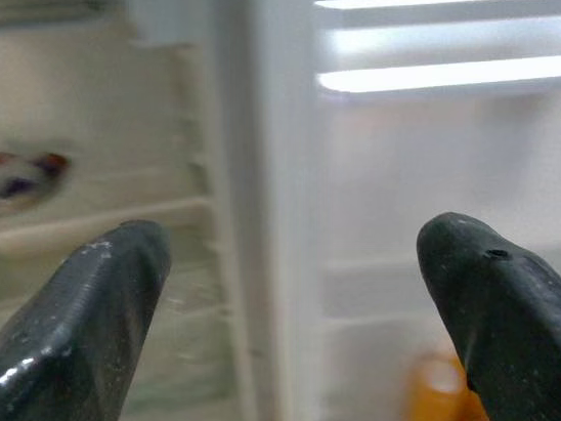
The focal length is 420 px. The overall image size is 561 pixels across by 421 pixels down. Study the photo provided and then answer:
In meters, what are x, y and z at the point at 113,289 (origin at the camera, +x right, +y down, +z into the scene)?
(-0.028, 0.013, 0.068)

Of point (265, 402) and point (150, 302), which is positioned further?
point (265, 402)

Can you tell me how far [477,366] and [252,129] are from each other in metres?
0.260

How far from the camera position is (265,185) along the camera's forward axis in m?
0.343

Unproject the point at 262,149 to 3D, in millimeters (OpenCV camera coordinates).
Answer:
(-14, -48, 325)

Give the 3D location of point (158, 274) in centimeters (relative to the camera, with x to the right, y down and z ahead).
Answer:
(-2.6, 1.4, 8.8)

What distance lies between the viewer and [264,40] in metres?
0.278

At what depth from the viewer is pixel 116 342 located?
0.070 m

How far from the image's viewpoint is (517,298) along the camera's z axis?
2.63 inches

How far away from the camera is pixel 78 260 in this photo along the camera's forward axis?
0.239 ft

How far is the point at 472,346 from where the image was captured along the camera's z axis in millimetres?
80

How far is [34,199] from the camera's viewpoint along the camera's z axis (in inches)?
18.30

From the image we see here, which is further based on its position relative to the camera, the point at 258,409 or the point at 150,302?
the point at 258,409

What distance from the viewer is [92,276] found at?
0.222 feet

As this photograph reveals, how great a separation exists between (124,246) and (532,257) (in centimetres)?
7.5

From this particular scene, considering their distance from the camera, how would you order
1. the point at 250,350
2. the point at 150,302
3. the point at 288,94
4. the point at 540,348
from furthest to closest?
1. the point at 250,350
2. the point at 288,94
3. the point at 150,302
4. the point at 540,348

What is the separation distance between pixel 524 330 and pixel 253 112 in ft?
0.874

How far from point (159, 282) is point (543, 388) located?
7.3 centimetres

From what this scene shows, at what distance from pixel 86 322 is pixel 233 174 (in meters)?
0.276

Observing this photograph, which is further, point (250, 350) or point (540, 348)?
point (250, 350)

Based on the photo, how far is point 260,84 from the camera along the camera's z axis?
0.972 ft

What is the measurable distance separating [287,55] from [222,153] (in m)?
0.090

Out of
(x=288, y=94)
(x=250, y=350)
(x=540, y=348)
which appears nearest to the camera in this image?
(x=540, y=348)
